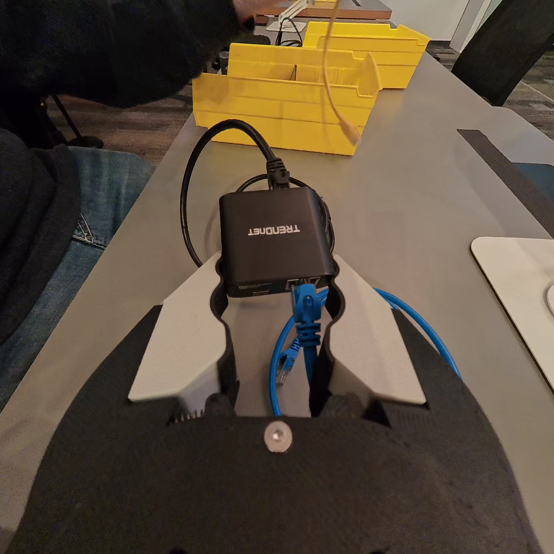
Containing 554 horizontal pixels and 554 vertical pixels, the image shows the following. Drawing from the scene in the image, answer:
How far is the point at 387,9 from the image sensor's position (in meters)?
1.294

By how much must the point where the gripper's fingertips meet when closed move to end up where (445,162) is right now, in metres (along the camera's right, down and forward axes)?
(0.302, -0.191, 0.265)

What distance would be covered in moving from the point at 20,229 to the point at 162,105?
266.9cm

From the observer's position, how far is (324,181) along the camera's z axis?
0.375 metres

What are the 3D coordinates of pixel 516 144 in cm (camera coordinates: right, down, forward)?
(47.7, -26.3, 46.2)

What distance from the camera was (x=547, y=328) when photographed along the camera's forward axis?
0.230 meters

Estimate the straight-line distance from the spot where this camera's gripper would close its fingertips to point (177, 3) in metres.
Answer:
0.299

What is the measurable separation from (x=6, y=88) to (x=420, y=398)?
1.606 ft

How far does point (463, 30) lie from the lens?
3.511 m

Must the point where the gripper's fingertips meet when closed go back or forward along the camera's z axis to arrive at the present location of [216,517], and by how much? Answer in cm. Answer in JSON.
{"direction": "back", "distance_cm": 11.3}

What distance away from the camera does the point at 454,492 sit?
0.042m

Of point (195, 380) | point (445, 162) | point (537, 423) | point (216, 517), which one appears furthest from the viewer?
point (445, 162)

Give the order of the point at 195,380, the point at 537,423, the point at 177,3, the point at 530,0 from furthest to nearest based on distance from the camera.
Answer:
the point at 530,0
the point at 177,3
the point at 537,423
the point at 195,380

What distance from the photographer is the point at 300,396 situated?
0.638 feet

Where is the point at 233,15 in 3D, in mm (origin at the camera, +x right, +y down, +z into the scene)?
(-45, -275, 244)

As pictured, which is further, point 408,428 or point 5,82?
point 5,82

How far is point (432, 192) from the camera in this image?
14.35 inches

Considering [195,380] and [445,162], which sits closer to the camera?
[195,380]

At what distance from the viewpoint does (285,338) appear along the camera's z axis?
0.209 metres

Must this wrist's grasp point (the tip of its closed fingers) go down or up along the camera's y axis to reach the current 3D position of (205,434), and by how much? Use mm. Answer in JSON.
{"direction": "down", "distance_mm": 48}

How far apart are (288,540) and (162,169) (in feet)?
1.476

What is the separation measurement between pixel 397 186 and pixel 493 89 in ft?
3.147

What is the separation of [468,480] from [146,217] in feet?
1.196

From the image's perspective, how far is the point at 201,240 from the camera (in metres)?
0.295

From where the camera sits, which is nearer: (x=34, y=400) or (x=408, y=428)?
(x=408, y=428)

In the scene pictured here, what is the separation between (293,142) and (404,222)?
23.4 centimetres

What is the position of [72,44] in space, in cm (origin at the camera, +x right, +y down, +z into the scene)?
(-22.3, -25.4, 25.4)
